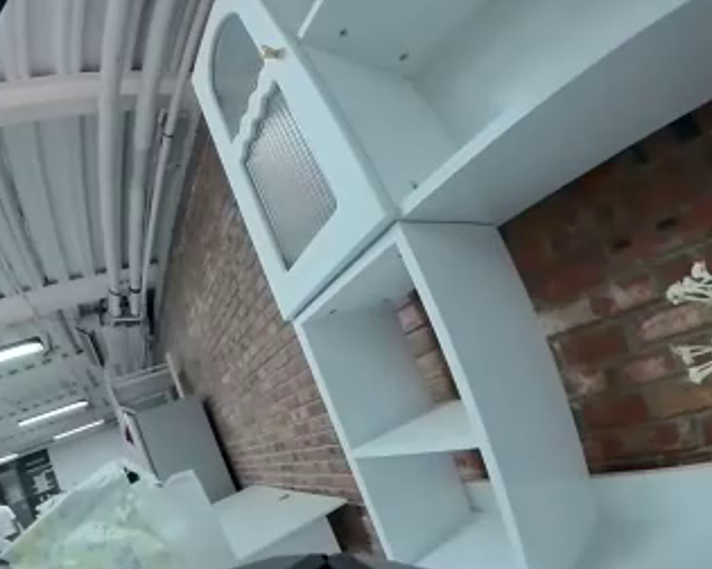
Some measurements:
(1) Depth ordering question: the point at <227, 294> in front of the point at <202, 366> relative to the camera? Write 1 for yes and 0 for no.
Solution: 1
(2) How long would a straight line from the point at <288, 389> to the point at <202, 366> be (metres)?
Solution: About 1.2m, straight-line.
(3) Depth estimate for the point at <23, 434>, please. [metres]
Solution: 3.2m, roughly.
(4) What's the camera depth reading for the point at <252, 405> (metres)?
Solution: 1.6m.
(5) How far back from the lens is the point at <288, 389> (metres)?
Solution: I'd estimate 1.3m.
